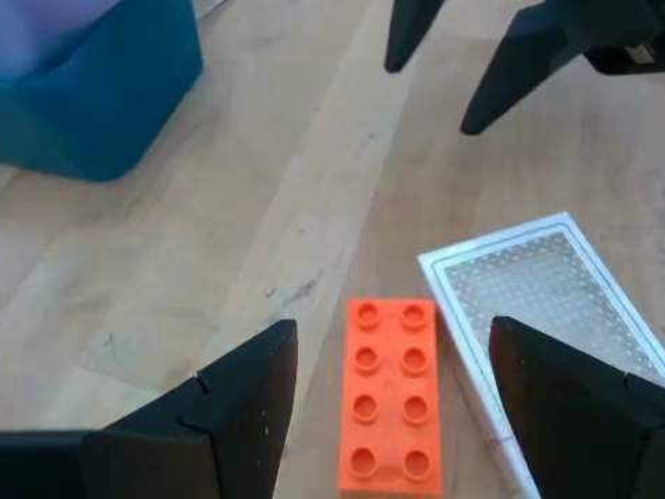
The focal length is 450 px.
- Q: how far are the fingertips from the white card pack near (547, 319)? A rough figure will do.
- approx. 3 inches
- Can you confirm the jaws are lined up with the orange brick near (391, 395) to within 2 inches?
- yes
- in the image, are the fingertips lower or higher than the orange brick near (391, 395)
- higher
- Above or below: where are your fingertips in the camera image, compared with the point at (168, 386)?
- above
